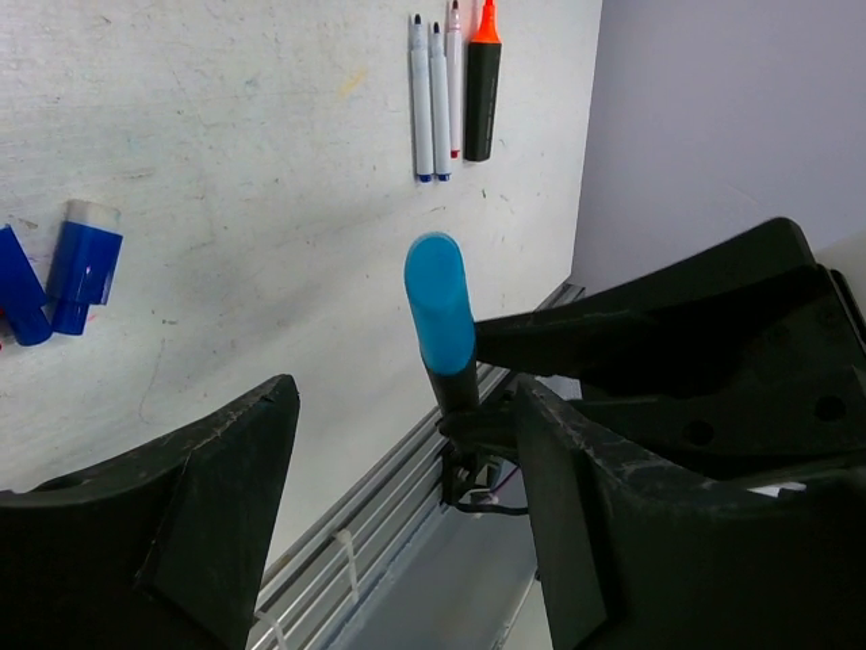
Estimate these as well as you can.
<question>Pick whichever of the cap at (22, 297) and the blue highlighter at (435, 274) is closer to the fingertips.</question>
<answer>blue highlighter</answer>
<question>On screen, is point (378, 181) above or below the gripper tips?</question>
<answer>above</answer>
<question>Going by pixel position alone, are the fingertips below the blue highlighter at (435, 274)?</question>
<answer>yes</answer>
